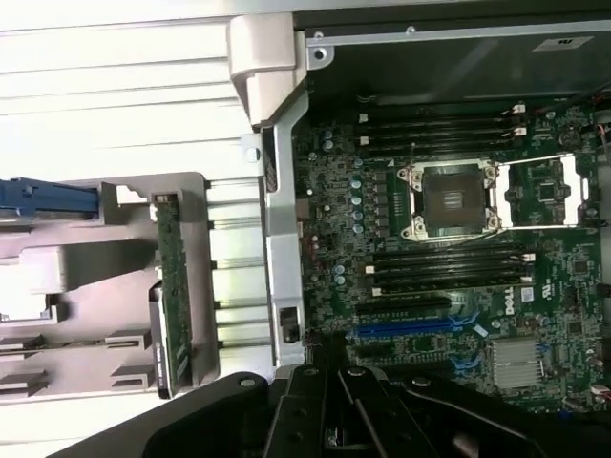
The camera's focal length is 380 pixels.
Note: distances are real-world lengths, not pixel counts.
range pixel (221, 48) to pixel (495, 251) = 32.9 centimetres
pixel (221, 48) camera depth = 36.4 centimetres
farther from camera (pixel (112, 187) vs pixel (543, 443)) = pixel (112, 187)
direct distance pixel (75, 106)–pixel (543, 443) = 43.4 centimetres
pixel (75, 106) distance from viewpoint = 36.7 centimetres
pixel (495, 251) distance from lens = 35.6 centimetres
